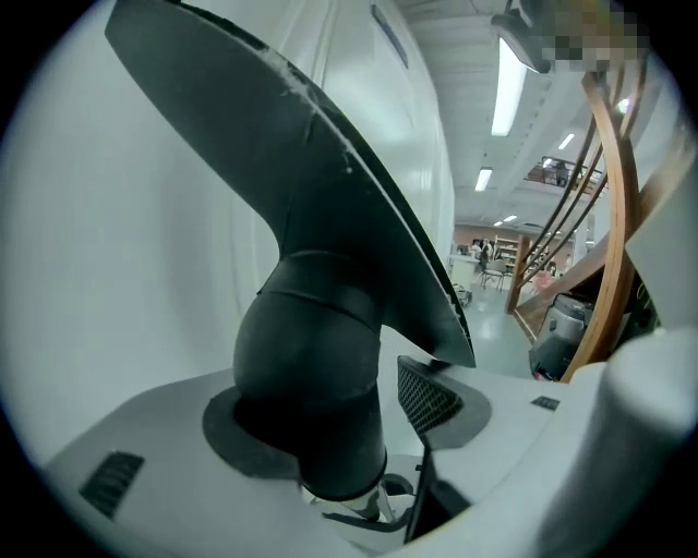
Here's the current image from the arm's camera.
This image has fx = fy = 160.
the spot at (215, 316) depth from viewpoint	5 in
the spot at (221, 323) z distance from camera	5 in
depth to the spot at (386, 147)	12 in
the spot at (221, 323) ↔ the spot at (223, 219) distance	3 in
range the spot at (215, 316) to the spot at (204, 339)	1 in
distance from the spot at (241, 292) to the spot at (468, 264)	160 in
range to the spot at (241, 292)	5 in
which nearer the spot at (223, 219) or the spot at (468, 264)	the spot at (223, 219)
